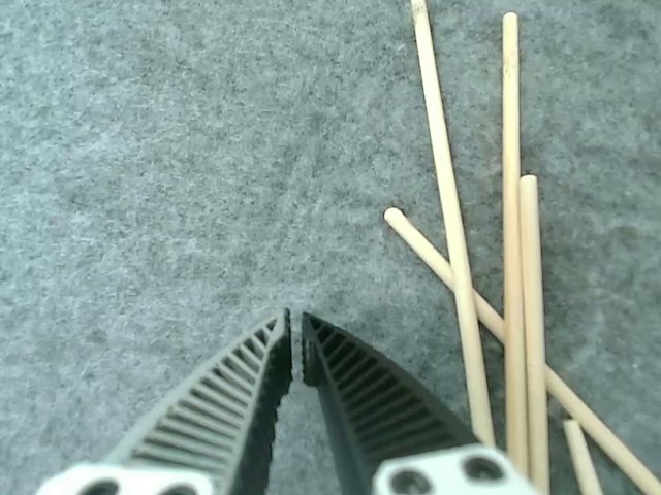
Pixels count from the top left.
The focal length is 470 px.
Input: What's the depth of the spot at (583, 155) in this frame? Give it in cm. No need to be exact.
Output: roughly 17 cm
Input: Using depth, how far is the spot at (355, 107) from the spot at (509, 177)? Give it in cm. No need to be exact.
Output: roughly 6 cm
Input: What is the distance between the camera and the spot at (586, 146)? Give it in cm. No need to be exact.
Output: roughly 17 cm
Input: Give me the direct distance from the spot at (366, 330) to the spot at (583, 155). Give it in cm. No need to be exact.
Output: roughly 10 cm
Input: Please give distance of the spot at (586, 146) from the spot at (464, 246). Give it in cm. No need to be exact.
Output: roughly 6 cm
